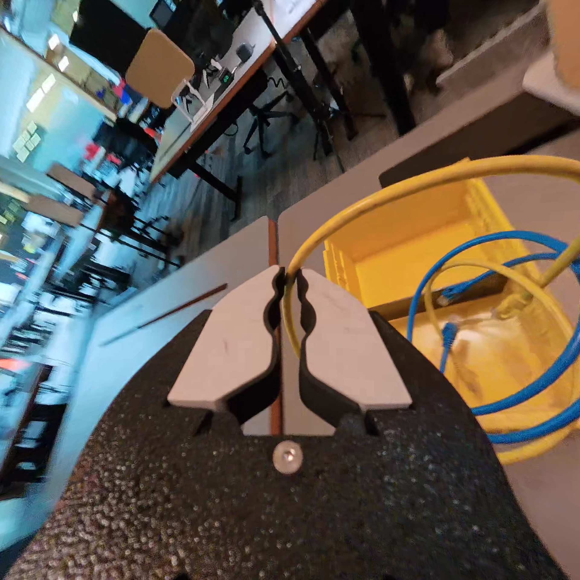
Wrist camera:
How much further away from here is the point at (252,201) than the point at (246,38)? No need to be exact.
796 mm behind.
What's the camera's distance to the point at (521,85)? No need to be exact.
Depth: 388 mm.
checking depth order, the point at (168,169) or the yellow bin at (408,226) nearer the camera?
The yellow bin at (408,226) is closest.
